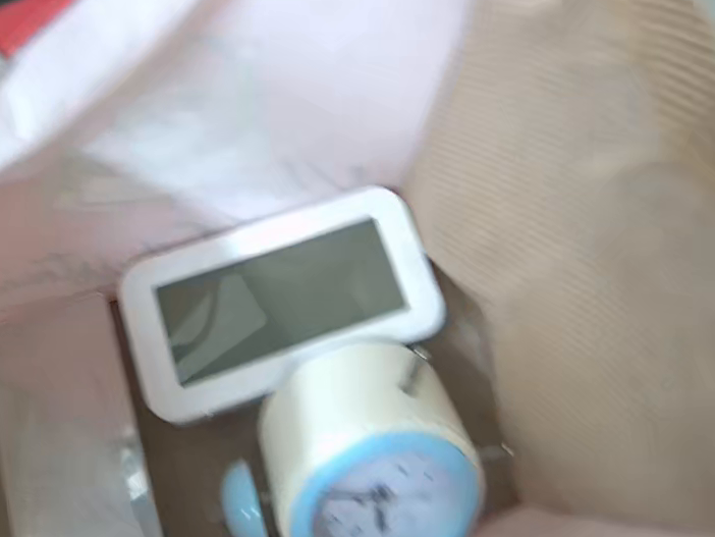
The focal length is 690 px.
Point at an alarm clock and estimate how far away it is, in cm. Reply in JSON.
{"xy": [367, 448], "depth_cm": 24.6}
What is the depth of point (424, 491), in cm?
26.2
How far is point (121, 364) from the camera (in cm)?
33.0
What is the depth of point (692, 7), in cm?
15.0
